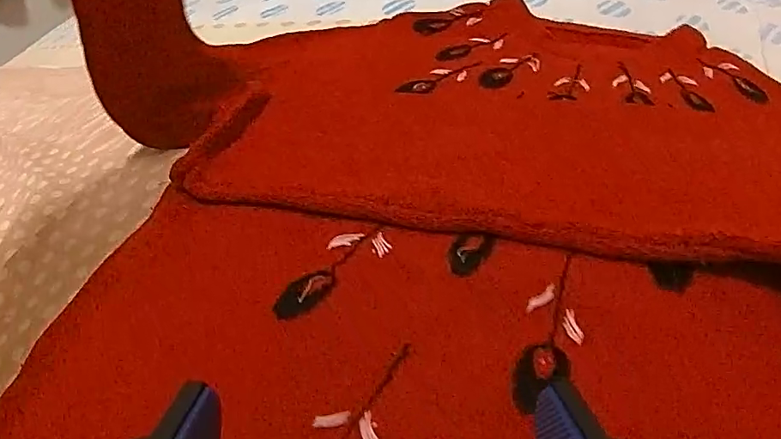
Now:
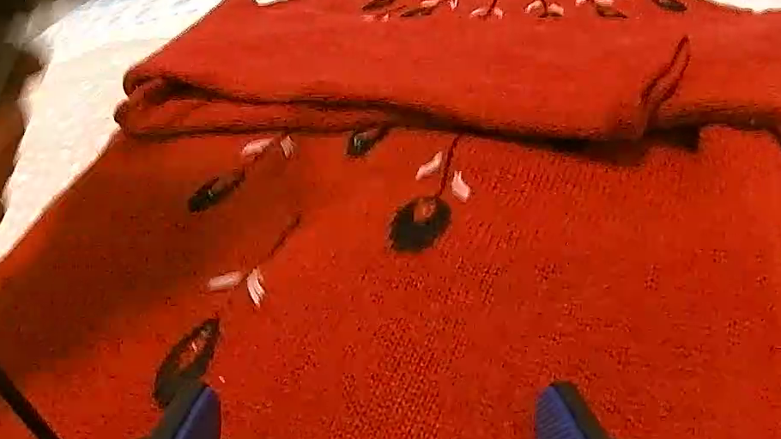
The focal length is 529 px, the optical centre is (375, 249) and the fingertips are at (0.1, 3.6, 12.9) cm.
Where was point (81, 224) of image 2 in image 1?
[146, 309]
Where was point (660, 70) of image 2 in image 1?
[751, 186]
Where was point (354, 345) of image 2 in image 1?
out of view
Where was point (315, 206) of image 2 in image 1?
[420, 334]
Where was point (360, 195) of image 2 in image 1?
[469, 326]
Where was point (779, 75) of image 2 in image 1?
out of view
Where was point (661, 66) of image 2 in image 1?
[752, 180]
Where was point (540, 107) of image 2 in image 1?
[637, 224]
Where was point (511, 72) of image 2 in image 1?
[603, 171]
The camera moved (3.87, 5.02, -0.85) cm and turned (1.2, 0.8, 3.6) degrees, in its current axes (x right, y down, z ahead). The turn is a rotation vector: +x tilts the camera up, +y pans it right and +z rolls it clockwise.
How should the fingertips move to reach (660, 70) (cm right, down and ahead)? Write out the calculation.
Same point in image 1: (751, 186)
Lens distortion: too large to triangulate
Depth ~ 19.3 cm
Right of the camera ~ 12.2 cm
Down from the camera ~ -7.7 cm
From the fingertips = (right, down, depth) - fingertips = (12.2, -7.7, 19.3) - (0.1, 3.6, 12.9) = (12.1, -11.3, 6.4) cm
If I closed now, would that point be between the fingertips? no
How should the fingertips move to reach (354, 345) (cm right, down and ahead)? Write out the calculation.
Same point in image 1: out of view, so can't triangulate
Depth ~ 14.3 cm
Right of the camera = (x - centre x) * depth / focal length = (354 - 375) * 14.3 / 529 = -0.6 cm
Down from the camera = (y - centre y) * depth / focal length = (345 - 249) * 14.3 / 529 = 2.6 cm
From the fingertips = (right, down, depth) - fingertips = (-0.6, 2.6, 14.3) - (0.1, 3.6, 12.9) = (-0.7, -1.0, 1.4) cm
If I closed now, would that point be between the fingertips? no
